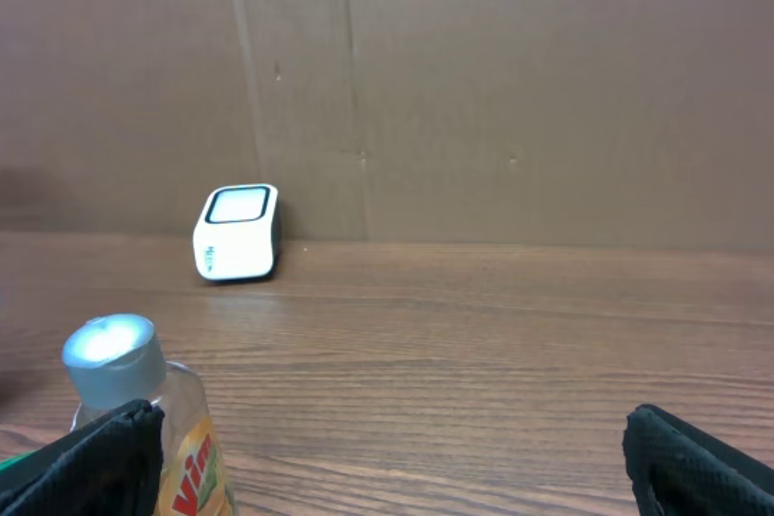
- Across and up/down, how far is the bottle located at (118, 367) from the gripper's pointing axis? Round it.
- Left by 10 centimeters, down by 3 centimeters
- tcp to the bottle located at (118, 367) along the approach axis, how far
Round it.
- Approx. 6 centimeters
